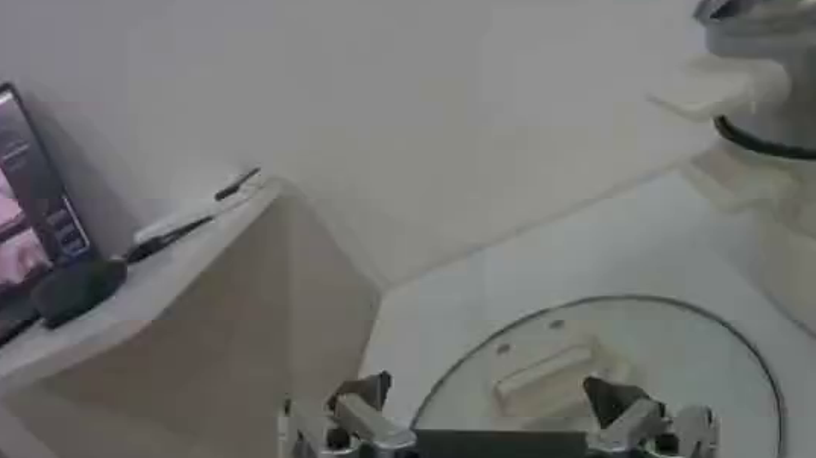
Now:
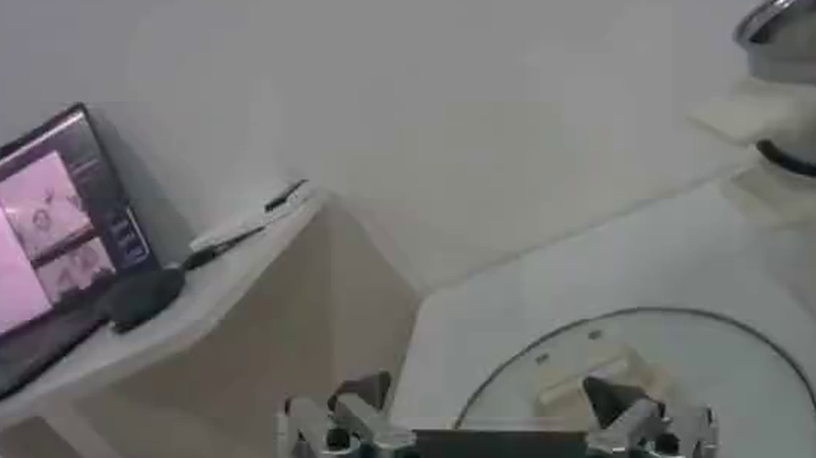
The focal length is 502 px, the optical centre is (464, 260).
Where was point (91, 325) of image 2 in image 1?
[20, 323]
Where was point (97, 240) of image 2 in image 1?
[31, 232]
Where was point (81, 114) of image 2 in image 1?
[9, 96]
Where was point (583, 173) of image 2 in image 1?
[546, 163]
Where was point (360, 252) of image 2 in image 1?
[318, 244]
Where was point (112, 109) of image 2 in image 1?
[46, 93]
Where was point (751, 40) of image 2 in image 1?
[711, 17]
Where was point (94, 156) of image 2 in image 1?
[26, 142]
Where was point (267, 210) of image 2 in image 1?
[218, 199]
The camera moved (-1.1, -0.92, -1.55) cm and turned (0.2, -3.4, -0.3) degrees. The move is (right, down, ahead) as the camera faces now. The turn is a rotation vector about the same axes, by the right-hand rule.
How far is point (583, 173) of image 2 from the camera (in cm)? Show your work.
Same point in image 1: (546, 163)
Lens distortion: small
With the camera's turn undone = (546, 163) rotated by (-0.2, 3.4, 0.3) degrees = (577, 164)
Disparity in y = 164 − 173 = -9 px, too small to triangulate
Estimated depth ≈ 66.5 cm
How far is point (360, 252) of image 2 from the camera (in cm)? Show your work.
Same point in image 1: (318, 244)
Lens distortion: small
With the camera's turn undone = (318, 244) rotated by (-0.2, 3.4, 0.3) degrees = (350, 245)
Disparity in x = 350 − 360 = -10 px
Pixels from centre = 350 − 464 = -114 px
Depth = (focal length × move right − pixels from centre × move ahead) ÷ disparity = (502 × (-1.1) − (-114) × (-1.55)) ÷ (-10) = (-552.2 − 176.7) ÷ (-10) = -728.9 ÷ (-10) = 72.9 cm
